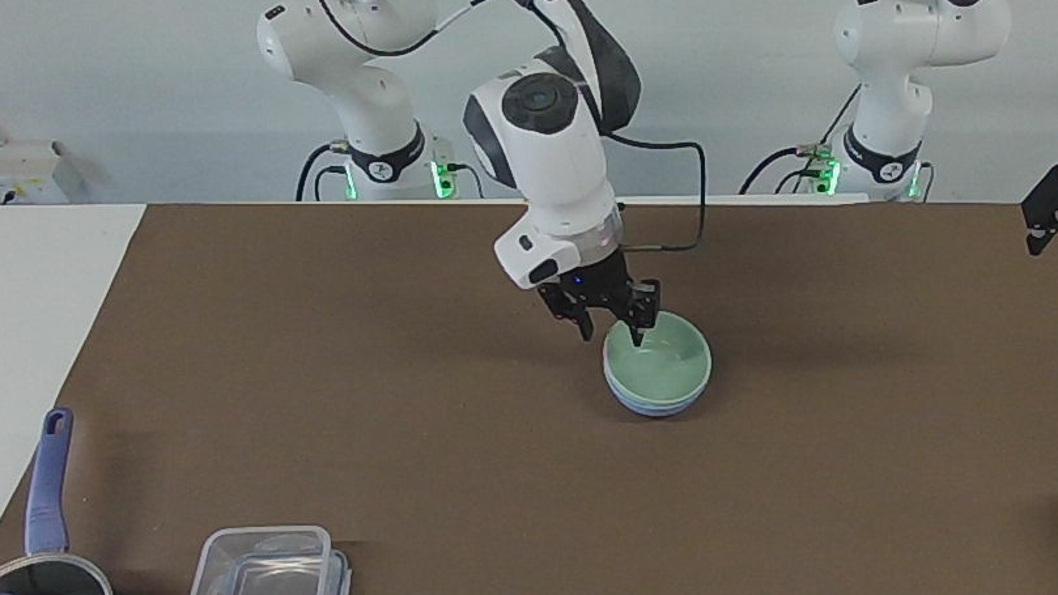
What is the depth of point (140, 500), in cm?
94.4
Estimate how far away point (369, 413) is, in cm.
101.9
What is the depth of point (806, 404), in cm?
104.4
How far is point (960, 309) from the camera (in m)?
1.135
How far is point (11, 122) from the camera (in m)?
1.792
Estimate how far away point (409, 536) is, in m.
0.925
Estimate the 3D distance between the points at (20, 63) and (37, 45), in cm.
7.1
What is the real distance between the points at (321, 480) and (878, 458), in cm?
68.0
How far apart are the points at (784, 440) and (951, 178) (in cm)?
134.2
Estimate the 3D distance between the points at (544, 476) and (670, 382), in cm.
20.1
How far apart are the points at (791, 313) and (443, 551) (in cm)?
56.5
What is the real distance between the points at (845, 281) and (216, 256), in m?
0.917
